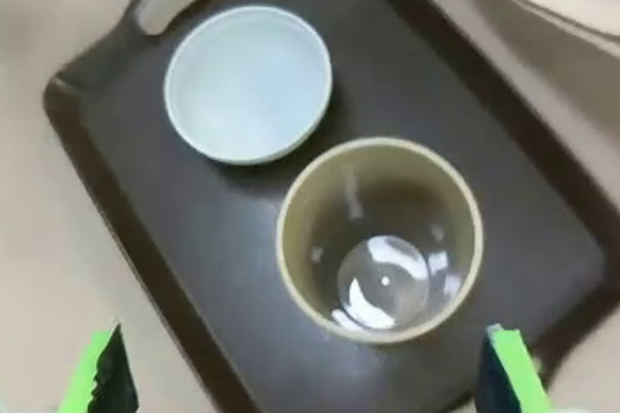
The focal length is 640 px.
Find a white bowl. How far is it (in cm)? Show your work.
Pixel: (246, 85)
Edge pixels: (212, 156), (285, 10)
Apparent size = sqrt((285 - 212)^2 + (156 - 10)^2) = 163 px
True size: about 11.3 cm
Depth = focal length * true size / apparent size = 640 * 11.3 / 163 = 44.4 cm
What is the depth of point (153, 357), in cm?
43.0
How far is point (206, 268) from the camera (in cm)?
43.9
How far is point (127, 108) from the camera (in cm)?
49.1
